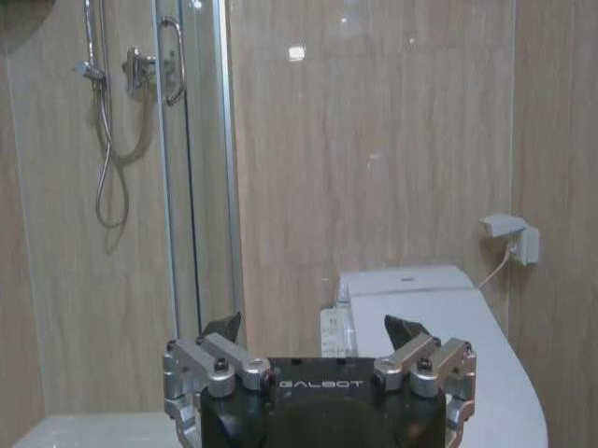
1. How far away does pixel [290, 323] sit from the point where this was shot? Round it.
1.19 m from the camera.
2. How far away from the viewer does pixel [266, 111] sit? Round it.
Estimated at 1.18 m.
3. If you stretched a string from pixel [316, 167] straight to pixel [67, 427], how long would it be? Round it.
They're about 1.27 m apart.
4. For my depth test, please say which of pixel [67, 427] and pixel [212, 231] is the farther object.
Pixel [67, 427] is the farther one.
